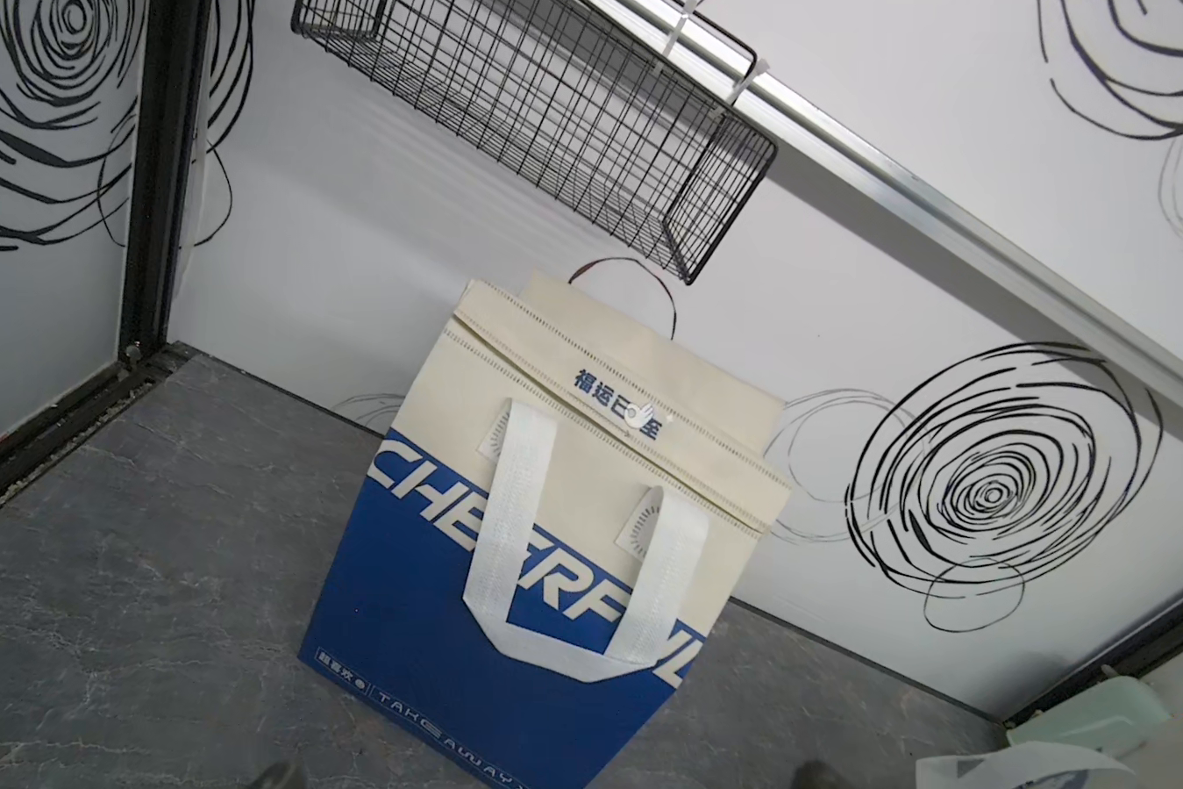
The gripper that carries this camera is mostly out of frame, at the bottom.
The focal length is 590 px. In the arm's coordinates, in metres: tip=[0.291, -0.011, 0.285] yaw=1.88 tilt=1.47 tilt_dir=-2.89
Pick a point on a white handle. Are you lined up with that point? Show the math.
White handle: at (633, 653)
Where the gripper would land if lowered straight down: below the image
Gap right in the image ≈ 0.113 m
Gap up in the image ≈ 0.147 m
Image right, in the arm's axes = (cos(yaw), sin(yaw)) = (cos(1.88), sin(1.88)) = (-0.304, 0.953)
Image up, in the arm's axes = (-sin(yaw), cos(yaw)) = (-0.953, -0.304)
Move = gap right * image right + gap up * image up = 0.113 * (-0.304, 0.953) + 0.147 * (-0.953, -0.304) = (-0.174, 0.063) m
Target = tip + move = (0.291, -0.011) + (-0.174, 0.063) = (0.117, 0.052) m
Distance to move = sqrt((-0.174)^2 + 0.063^2) = 0.185 m
Lined up (within 0.02 m)? 0.185 >= 0.02, so no
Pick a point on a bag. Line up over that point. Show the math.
Bag: at (569, 499)
Where the gripper would land if lowered straight down: below the image
Gap right in the image ≈ 0.056 m
Gap up in the image ≈ 0.187 m
Image right, in the arm's axes = (cos(yaw), sin(yaw)) = (cos(1.88), sin(1.88)) = (-0.304, 0.953)
Image up, in the arm's axes = (-sin(yaw), cos(yaw)) = (-0.953, -0.304)
Move = gap right * image right + gap up * image up = 0.056 * (-0.304, 0.953) + 0.187 * (-0.953, -0.304) = (-0.195, -0.003) m
Target = tip + move = (0.291, -0.011) + (-0.195, -0.003) = (0.096, -0.014) m
Distance to move = sqrt((-0.195)^2 + (-0.003)^2) = 0.195 m
Lined up before the move (within 0.02 m)? 0.195 >= 0.02, so no
